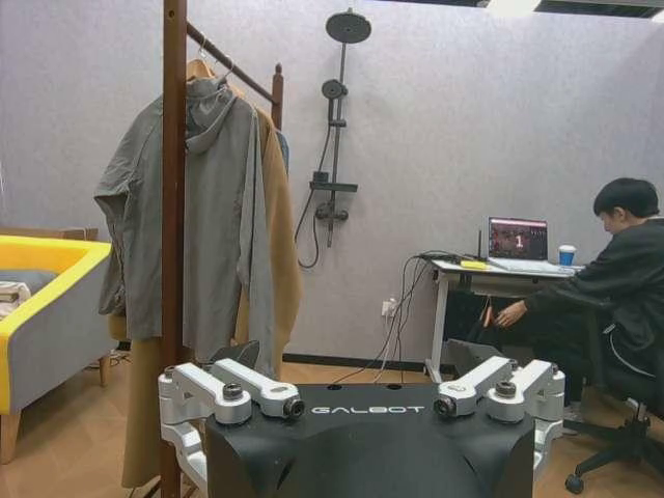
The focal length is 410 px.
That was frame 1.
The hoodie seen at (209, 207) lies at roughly 3.3 feet from the camera.
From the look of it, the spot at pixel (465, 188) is 8.0 feet from the camera.
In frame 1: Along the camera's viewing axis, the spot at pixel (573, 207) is 8.0 feet out.
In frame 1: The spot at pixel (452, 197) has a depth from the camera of 8.0 feet.
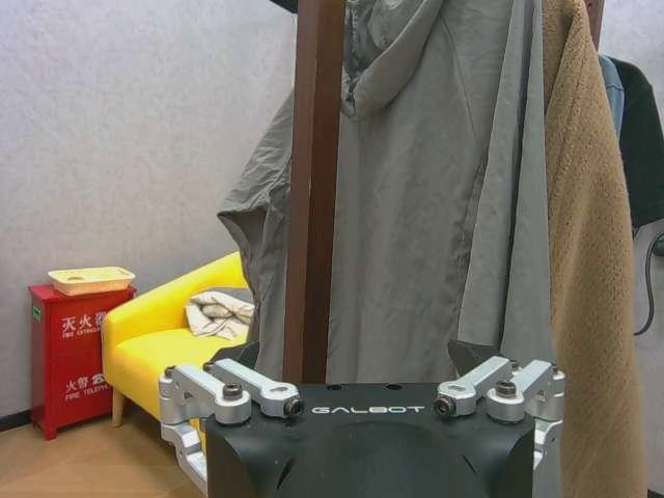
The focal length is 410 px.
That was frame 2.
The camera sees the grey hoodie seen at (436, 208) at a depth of 1.4 feet.
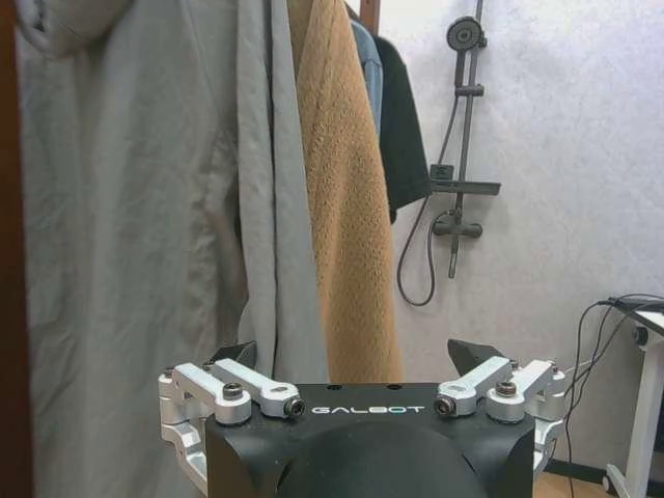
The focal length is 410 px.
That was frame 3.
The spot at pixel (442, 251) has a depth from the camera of 5.4 feet.
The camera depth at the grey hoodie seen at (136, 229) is 1.1 feet.
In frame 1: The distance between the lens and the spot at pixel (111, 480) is 4.7 feet.
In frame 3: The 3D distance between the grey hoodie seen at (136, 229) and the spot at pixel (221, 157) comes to 0.3 feet.
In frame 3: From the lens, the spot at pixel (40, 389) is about 1.1 feet away.
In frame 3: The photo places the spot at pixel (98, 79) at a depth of 1.1 feet.
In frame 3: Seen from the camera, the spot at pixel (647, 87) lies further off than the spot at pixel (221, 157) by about 3.6 feet.
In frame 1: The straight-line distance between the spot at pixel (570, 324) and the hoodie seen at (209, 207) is 5.2 feet.
